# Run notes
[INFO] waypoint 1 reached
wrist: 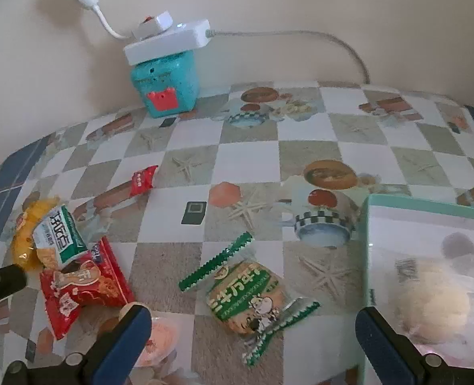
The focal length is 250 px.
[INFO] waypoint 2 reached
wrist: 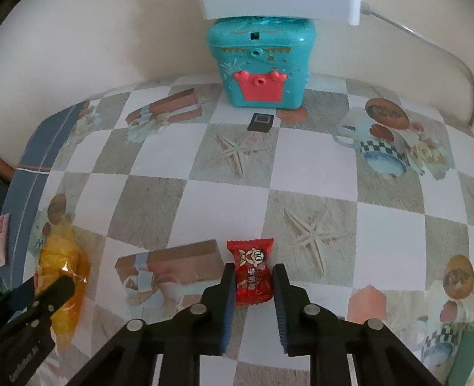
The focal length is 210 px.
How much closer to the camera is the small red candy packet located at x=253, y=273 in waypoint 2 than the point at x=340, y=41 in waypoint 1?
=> 18.6 cm
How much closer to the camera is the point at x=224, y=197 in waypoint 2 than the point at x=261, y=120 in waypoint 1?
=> 14.2 cm
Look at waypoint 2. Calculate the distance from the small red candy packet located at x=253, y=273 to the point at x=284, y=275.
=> 2.0 cm
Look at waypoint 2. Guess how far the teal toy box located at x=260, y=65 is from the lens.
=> 13.5 cm
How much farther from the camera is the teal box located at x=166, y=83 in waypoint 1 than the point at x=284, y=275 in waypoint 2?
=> 19.4 cm
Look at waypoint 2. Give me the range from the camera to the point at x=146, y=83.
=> 24.6 cm
